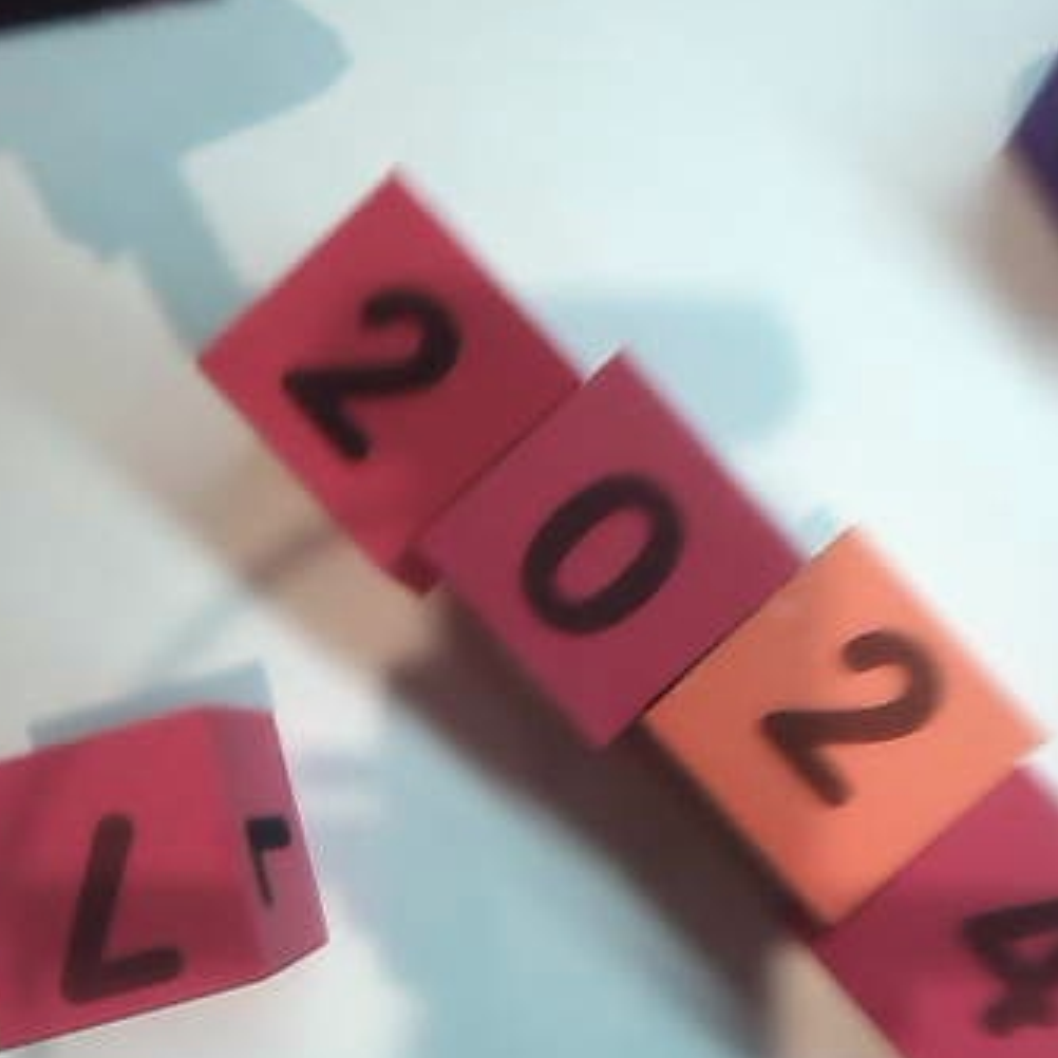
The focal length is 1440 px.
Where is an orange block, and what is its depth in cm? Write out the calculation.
Location: (844, 726)
Edge pixels: (744, 621), (936, 832)
Size in pixels = √((936 - 744)² + (832 - 621)²) = 285 px
Real size ≈ 5.0 cm
Depth = focal length × real size / size in pixels = 1440 × 5.0 / 285 = 25.3 cm
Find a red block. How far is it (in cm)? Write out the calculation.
Location: (131, 866)
Edge pixels: (94, 737), (165, 1001)
Size in pixels = √((165 - 94)² + (1001 - 737)²) = 273 px
Real size ≈ 4.8 cm
Depth = focal length × real size / size in pixels = 1440 × 4.8 / 273 = 25.3 cm
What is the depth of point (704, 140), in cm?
30.5
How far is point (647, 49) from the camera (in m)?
0.306
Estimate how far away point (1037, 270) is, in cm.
30.3
